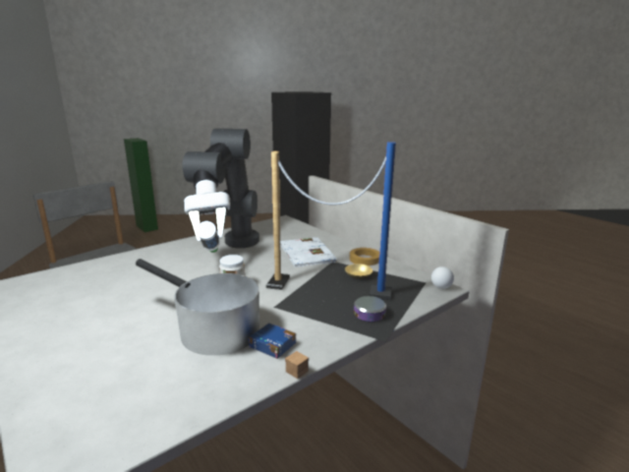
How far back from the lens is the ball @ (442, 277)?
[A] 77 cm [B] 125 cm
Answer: [B] 125 cm
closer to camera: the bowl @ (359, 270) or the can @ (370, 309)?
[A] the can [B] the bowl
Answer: [A] the can
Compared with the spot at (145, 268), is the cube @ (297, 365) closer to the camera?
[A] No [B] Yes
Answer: [B] Yes
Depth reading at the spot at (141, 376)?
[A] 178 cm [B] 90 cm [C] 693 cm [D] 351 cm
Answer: [B] 90 cm
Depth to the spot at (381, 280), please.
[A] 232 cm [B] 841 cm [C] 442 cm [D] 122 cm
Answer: [D] 122 cm
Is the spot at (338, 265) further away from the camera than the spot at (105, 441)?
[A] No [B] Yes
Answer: [B] Yes
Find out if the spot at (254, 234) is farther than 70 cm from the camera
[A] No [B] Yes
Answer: [B] Yes
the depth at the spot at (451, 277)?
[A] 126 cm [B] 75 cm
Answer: [A] 126 cm
